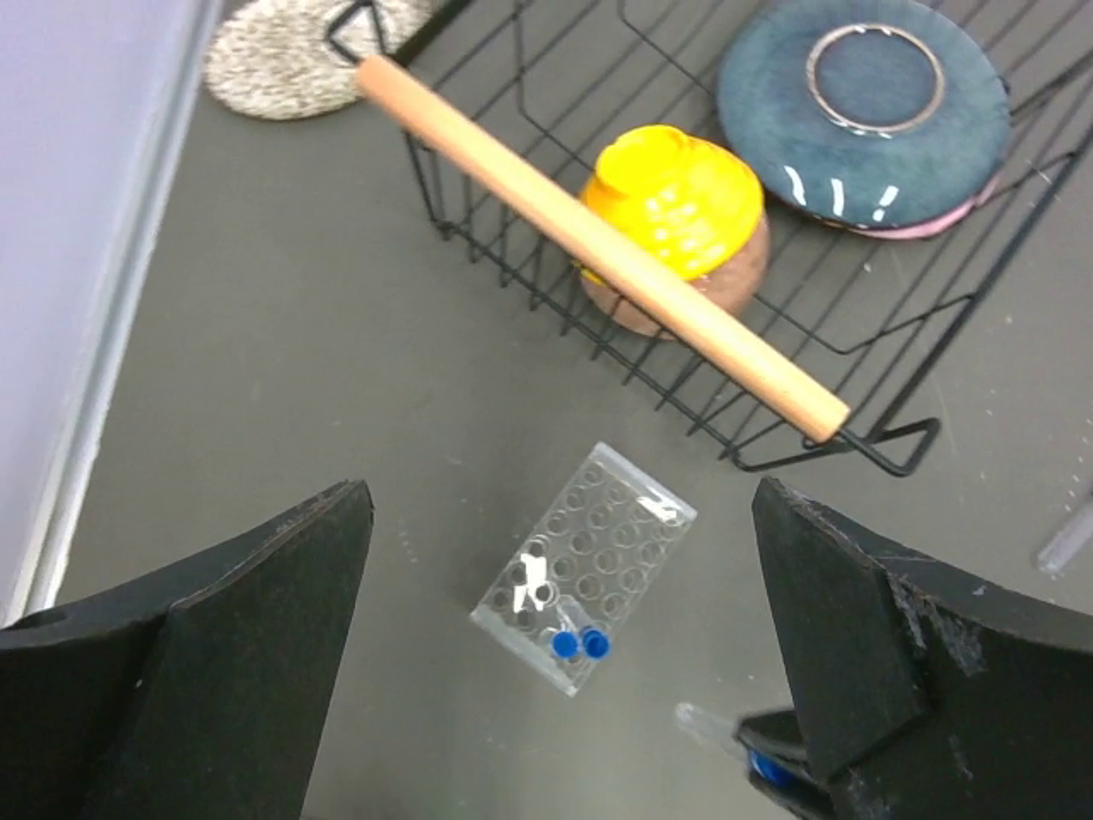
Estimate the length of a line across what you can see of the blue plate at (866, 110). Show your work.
Physical size ≈ 20.7 cm
Opposite edges: (719, 114), (1008, 114)
Apparent size = 1008 - 719 = 289 px
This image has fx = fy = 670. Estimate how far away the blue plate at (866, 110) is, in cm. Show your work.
Distance from the camera = focal length × physical size / apparent size = 670 × 20.7 / 289 = 48.0 cm
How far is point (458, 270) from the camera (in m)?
0.47
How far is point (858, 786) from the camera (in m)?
0.10
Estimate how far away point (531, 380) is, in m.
0.46
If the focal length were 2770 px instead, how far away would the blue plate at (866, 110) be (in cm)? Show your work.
Distance from the camera = focal length × physical size / apparent size = 2770 × 20.7 / 289 = 198.4 cm
